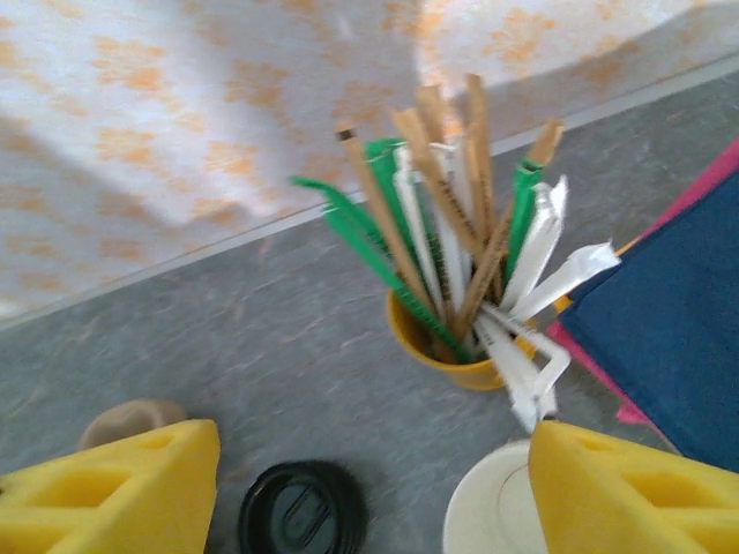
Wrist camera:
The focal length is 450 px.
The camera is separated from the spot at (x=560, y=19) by 0.362 m.
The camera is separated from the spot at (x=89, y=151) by 0.412 m.
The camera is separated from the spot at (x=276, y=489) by 0.359 m.
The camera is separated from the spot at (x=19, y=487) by 0.065 m.
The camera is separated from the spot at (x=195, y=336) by 0.514 m.
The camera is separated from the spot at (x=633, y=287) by 0.299 m.
